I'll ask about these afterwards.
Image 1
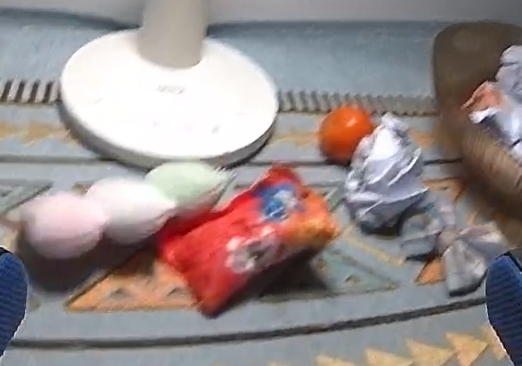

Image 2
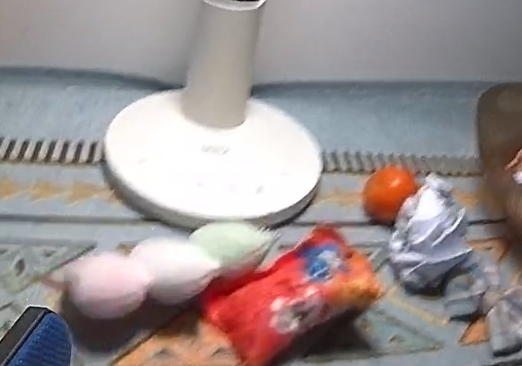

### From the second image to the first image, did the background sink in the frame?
no

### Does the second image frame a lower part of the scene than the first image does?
no

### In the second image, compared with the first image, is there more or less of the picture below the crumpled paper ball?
less

